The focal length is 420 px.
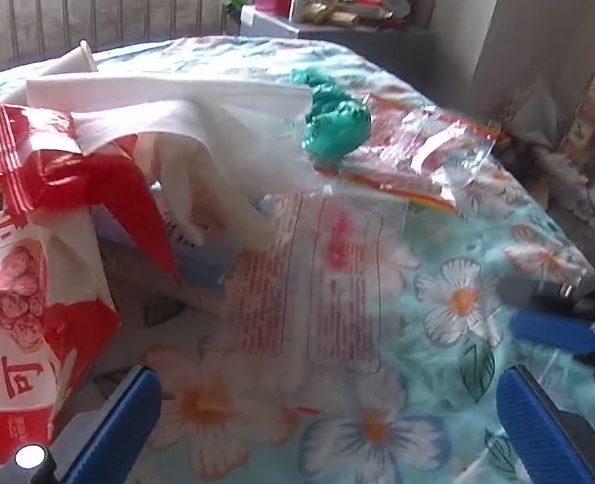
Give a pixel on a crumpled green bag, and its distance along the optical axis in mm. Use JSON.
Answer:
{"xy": [334, 121], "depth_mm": 272}

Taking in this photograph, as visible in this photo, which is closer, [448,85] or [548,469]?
[548,469]

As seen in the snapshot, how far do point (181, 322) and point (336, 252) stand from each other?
3.37 inches

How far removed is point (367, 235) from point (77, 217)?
0.482 ft

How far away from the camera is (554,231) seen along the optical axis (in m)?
0.304

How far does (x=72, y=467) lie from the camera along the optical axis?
0.066 m

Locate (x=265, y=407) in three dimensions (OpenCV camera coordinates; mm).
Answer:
(-15, 73, 173)

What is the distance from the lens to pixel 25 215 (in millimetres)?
113

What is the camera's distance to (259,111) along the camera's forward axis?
0.201m

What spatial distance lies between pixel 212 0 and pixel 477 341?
2336 mm

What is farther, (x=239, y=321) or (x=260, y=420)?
(x=239, y=321)

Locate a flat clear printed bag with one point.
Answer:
(324,277)

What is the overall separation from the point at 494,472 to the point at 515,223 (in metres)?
0.199

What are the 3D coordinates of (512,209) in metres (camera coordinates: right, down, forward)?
(0.174, -0.028, 0.306)

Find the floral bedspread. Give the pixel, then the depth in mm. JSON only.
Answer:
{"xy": [372, 432], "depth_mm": 173}

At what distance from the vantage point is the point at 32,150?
0.397ft

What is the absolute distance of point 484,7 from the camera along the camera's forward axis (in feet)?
3.707

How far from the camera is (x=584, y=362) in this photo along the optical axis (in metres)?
0.183

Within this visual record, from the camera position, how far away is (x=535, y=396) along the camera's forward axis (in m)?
0.087

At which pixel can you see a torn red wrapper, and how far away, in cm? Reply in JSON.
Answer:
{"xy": [54, 155], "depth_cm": 12.6}
